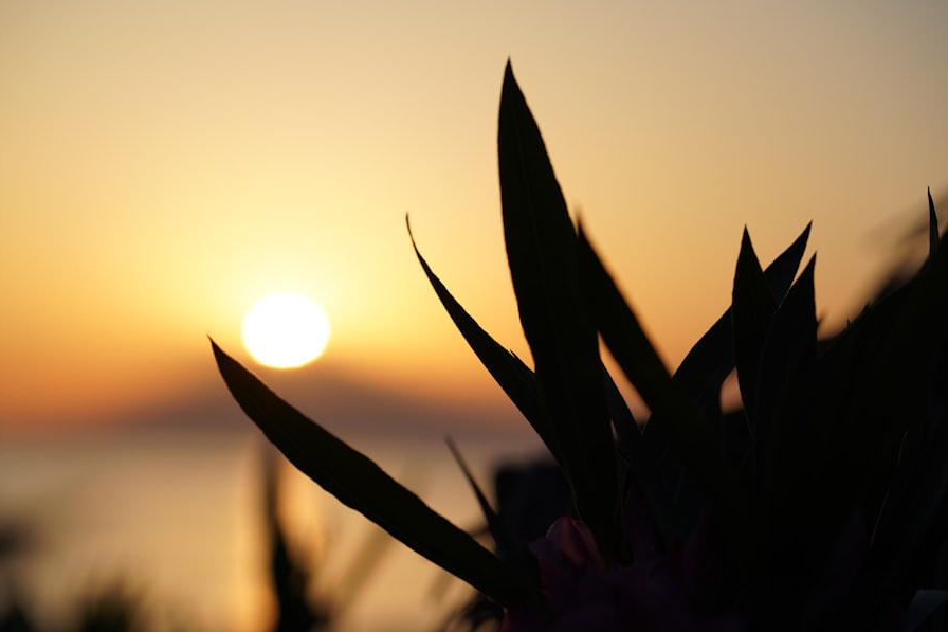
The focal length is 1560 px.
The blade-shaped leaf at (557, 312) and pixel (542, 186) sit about 0.03 meters from each other.
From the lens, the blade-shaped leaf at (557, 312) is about 0.41 meters away.
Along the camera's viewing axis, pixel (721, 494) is 0.39 meters out.
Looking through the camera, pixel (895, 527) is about 0.42 meters away.
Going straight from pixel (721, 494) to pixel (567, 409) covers 0.05 meters.
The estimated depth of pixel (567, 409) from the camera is 0.42 meters.
